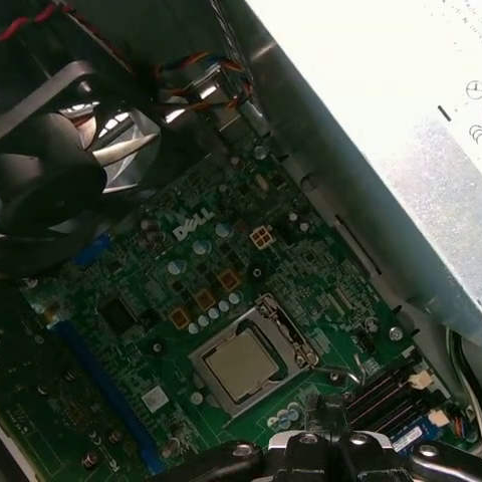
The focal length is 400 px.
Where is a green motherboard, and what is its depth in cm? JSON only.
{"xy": [222, 306], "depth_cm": 22.7}
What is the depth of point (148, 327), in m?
0.236
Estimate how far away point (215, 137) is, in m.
0.207
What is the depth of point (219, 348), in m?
0.230
